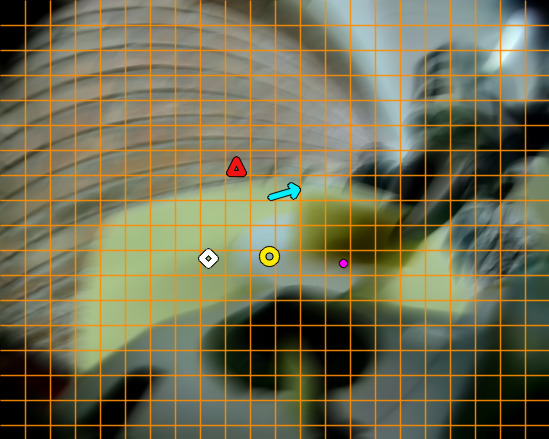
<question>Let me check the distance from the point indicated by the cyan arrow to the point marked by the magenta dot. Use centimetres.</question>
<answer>33.5 cm.</answer>
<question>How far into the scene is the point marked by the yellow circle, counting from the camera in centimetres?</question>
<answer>15.2 cm.</answer>
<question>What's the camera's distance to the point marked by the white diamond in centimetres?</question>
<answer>14.9 cm.</answer>
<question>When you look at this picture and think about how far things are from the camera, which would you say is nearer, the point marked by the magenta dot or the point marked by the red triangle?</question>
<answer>The point marked by the magenta dot.</answer>
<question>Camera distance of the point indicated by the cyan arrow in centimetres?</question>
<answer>43.9 cm.</answer>
